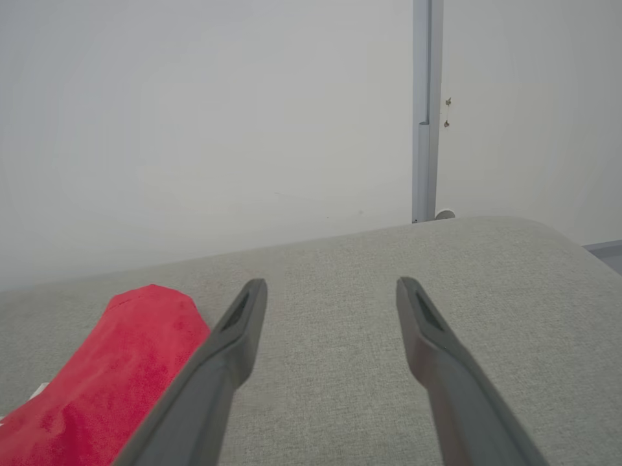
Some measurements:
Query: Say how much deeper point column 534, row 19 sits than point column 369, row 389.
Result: 26.0 centimetres.
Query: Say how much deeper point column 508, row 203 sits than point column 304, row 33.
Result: 21.0 centimetres.
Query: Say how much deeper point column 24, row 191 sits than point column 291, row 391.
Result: 31.5 centimetres.
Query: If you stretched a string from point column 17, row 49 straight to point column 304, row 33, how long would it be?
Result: 41.5 centimetres.
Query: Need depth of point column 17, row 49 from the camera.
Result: 45.6 centimetres.
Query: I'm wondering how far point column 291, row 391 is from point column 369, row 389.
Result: 6.0 centimetres.
